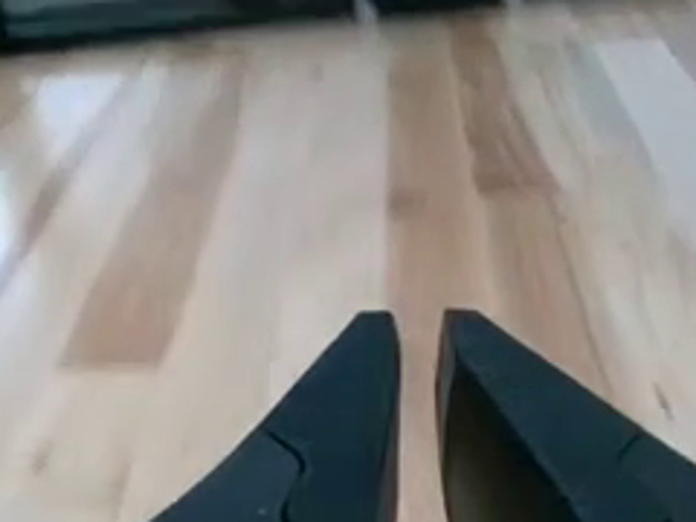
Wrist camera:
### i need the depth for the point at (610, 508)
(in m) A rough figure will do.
About 0.06 m from the camera.

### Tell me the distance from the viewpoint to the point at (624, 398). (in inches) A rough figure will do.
It's roughly 13 in from the lens.

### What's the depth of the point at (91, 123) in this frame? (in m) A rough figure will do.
Estimated at 0.60 m.

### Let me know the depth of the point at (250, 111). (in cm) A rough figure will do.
Roughly 58 cm from the viewpoint.

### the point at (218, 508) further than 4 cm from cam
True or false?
True.

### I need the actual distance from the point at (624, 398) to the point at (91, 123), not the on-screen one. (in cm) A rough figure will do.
~40 cm

